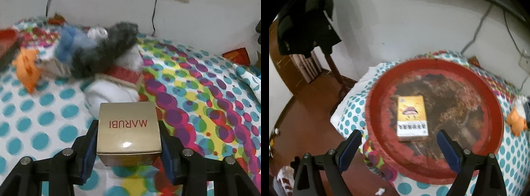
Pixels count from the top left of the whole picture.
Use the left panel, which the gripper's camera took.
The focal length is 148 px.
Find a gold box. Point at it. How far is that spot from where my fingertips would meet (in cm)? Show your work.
Where the fingertips would meet: pixel (128, 124), depth: about 12.9 cm
Gold box: pixel (129, 131), depth: about 9.9 cm
Forward = object depth - fingertip depth = 9.9 - 12.9 = -3.0 cm
Right of the fingertips: about 0.0 cm
Down from the fingertips: about -0.4 cm
Distance = sqrt(forward^2 + right^2 + down^2) = sqrt((-3.0)^2 + 0.0^2 + (-0.4)^2) = 3.0 cm
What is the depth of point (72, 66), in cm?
20.5
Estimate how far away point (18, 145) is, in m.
0.133
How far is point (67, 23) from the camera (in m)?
0.444
